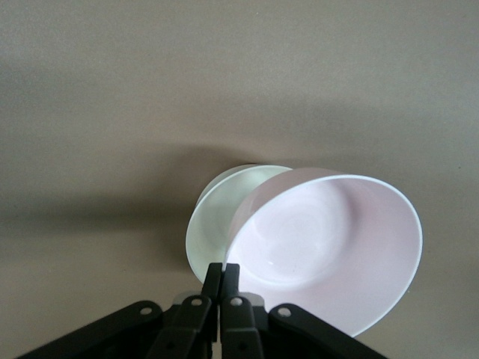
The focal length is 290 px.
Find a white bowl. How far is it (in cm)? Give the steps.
Location: (217, 224)
Edges: (188, 260), (258, 165)
Size in the image = √((258 - 188)² + (260 - 165)²) = 118 px
Actual size ≈ 9.9 cm
Depth = focal length · actual size / size in the image = 290 · 9.9 / 118 = 24.3 cm
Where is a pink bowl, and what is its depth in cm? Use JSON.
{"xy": [329, 250], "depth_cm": 20.9}
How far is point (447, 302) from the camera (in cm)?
37.9
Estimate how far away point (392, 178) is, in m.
0.29
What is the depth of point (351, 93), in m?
0.25
